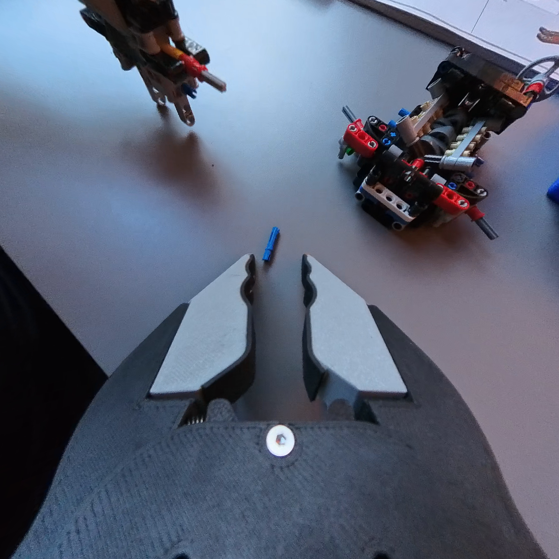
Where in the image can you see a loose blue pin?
[270, 243]

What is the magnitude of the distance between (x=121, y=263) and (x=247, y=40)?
0.211 m

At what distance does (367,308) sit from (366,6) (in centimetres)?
28.6

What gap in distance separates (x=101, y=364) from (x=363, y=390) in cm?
14.7

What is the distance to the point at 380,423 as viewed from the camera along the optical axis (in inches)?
2.24

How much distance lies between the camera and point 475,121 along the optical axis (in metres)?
0.147

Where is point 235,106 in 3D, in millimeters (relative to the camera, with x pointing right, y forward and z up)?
(-34, 182, 134)

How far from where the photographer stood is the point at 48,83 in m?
0.181

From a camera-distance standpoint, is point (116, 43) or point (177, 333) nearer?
point (177, 333)

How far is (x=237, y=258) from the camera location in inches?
6.07

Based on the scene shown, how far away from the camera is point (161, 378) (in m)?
0.066

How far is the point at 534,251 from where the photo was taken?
16.2 centimetres

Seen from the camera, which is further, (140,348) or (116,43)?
(116,43)

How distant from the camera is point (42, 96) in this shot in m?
0.178

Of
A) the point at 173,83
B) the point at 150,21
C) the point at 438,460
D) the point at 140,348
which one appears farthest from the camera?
the point at 173,83

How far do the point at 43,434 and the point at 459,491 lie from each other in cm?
28.3

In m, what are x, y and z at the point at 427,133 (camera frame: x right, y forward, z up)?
(0.094, 0.149, 0.093)

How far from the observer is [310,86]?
0.619 feet
